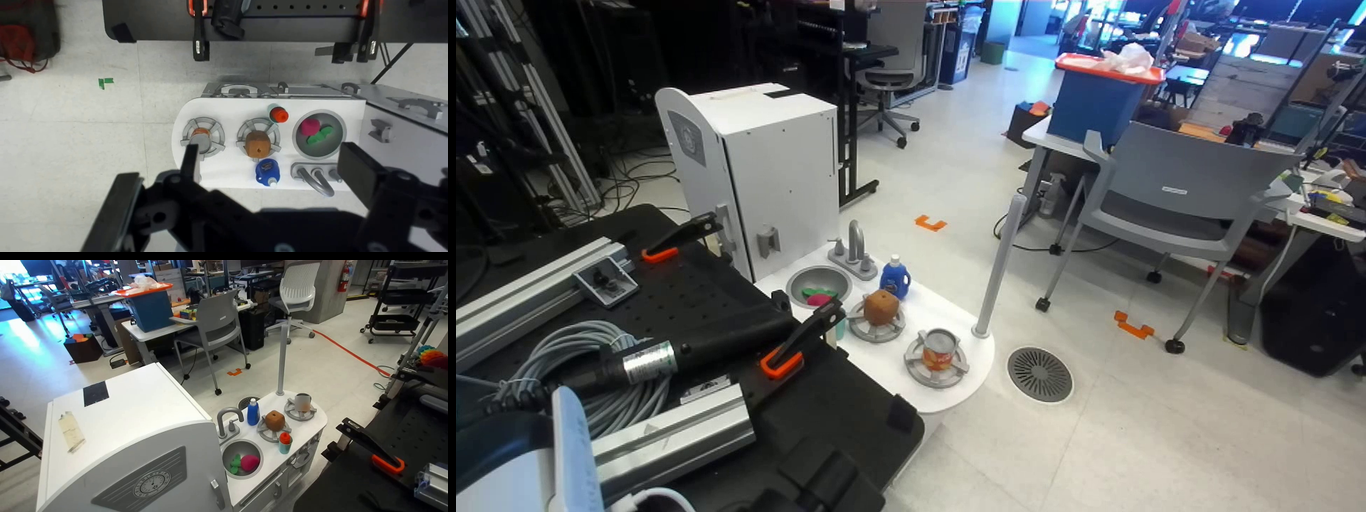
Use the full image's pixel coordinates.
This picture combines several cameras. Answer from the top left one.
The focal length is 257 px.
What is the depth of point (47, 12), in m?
1.046
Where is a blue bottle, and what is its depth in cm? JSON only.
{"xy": [267, 171], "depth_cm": 76.1}
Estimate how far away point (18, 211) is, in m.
1.452
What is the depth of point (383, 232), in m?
0.075
